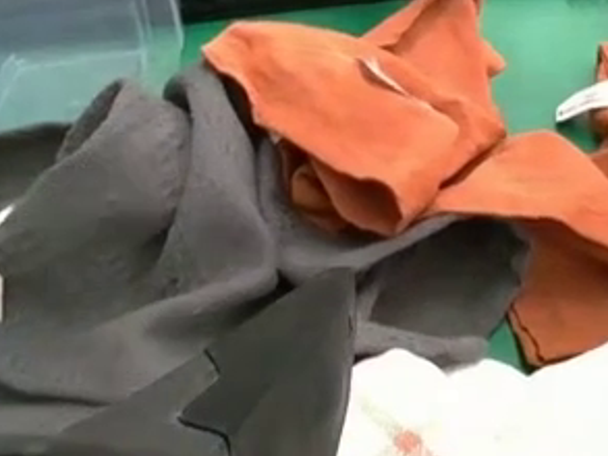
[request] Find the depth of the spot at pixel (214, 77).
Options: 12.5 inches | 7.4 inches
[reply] 12.5 inches
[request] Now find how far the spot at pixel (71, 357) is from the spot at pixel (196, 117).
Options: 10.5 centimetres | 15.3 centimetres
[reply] 10.5 centimetres
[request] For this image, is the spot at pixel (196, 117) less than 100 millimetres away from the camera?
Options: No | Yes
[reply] No
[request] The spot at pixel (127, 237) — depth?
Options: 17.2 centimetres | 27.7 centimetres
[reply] 27.7 centimetres
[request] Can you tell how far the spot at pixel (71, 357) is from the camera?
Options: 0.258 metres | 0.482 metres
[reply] 0.258 metres
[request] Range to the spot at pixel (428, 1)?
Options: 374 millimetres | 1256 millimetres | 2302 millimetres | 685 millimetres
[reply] 374 millimetres
